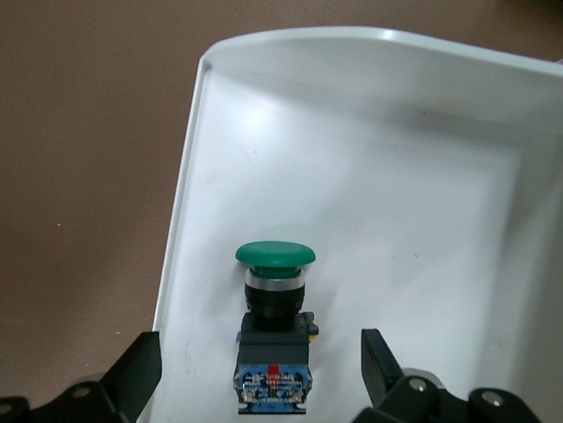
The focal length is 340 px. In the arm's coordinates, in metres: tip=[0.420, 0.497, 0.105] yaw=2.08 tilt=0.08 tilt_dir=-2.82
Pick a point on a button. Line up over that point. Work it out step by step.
Button: pixel (274, 330)
Where the gripper would land: (261, 337)
Error right in the image: about 0.007 m
Error up in the image: about 0.005 m
Image right, in the arm's axes = (cos(yaw), sin(yaw)) = (cos(2.08), sin(2.08)) = (-0.487, 0.873)
Image up, in the arm's axes = (-sin(yaw), cos(yaw)) = (-0.873, -0.487)
Move = error right * image right + error up * image up = 0.007 * (-0.487, 0.873) + 0.005 * (-0.873, -0.487) = (-0.008, 0.004) m
New position = tip + move = (0.420, 0.497) + (-0.008, 0.004) = (0.412, 0.501) m
Length of the move = sqrt((-0.008)^2 + 0.004^2) = 0.009 m
Lined up already (within 0.02 m)? 0.009 < 0.02, so yes
